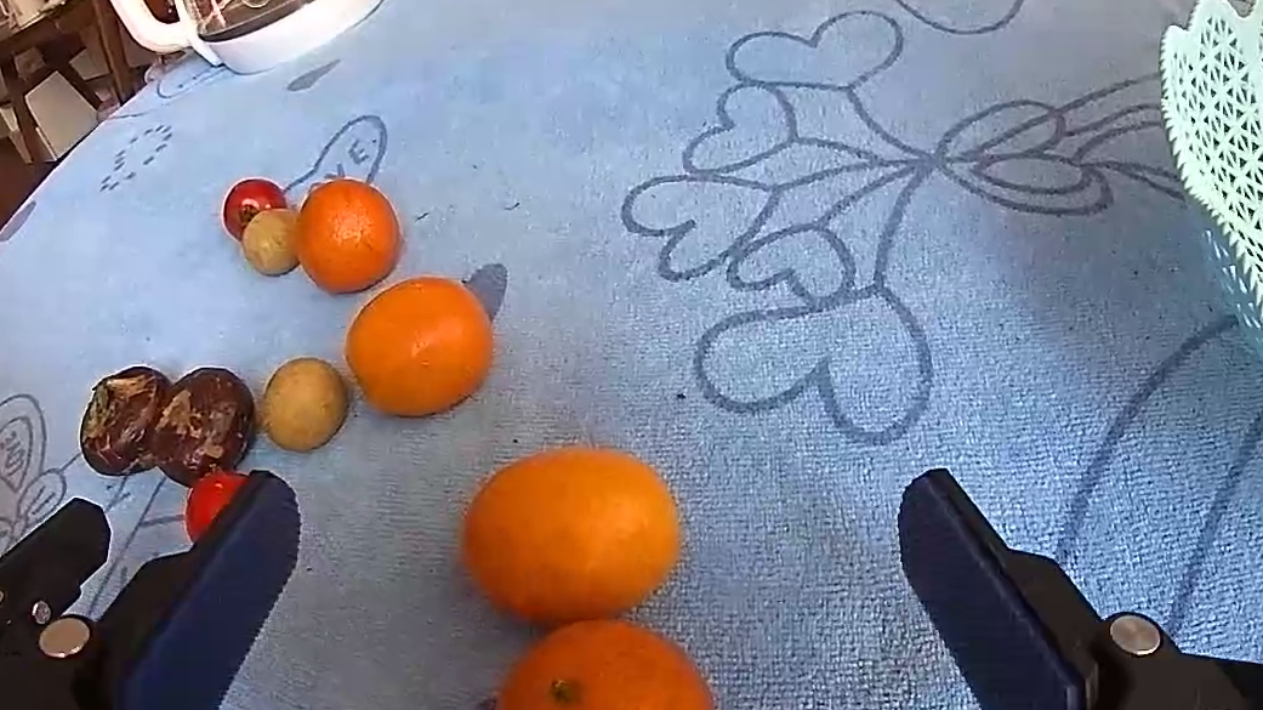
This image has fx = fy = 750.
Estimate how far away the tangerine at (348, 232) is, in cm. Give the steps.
Real span ≈ 4.0 cm
Opposite edges: (332, 292), (363, 182)
Span in the image = √((363 - 332)² + (292 - 182)²) = 114 px
Depth = focal length · real span / span in the image = 750 · 4.0 / 114 = 26.3 cm
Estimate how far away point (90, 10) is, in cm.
172.7
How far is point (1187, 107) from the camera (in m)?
0.155
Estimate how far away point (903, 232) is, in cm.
20.8
